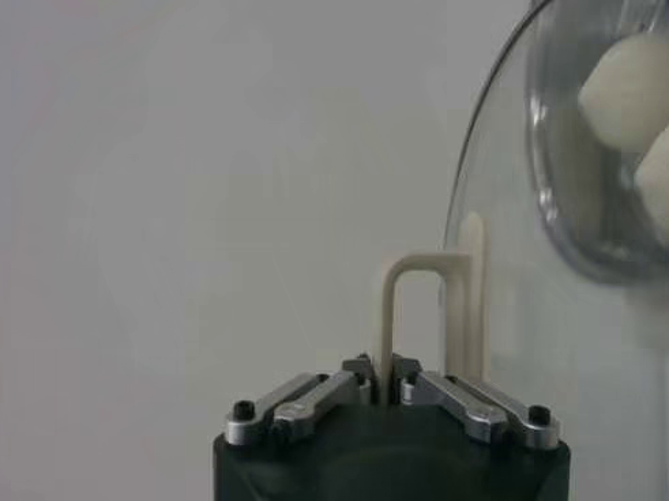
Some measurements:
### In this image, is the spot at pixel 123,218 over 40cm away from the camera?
Yes

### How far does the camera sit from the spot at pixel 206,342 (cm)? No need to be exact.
~58cm

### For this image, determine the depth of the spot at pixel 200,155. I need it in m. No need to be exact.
~0.58m

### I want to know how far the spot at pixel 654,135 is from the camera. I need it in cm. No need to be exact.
~27cm

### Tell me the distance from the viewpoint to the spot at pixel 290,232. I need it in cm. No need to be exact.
~57cm

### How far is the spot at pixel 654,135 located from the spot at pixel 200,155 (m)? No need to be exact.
~0.49m

